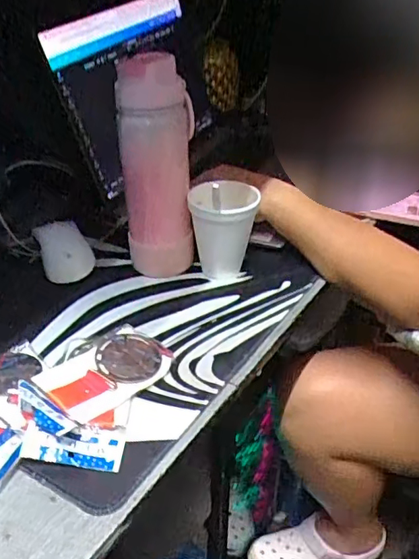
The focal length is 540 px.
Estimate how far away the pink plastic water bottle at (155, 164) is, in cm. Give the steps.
Edges: (149, 53), (169, 277)
Real size ≈ 24.4 cm
Size in pixels = √((169 - 149)² + (277 - 53)²) = 225 px
Depth = focal length · real size / size in pixels = 540 · 24.4 / 225 = 58.6 cm
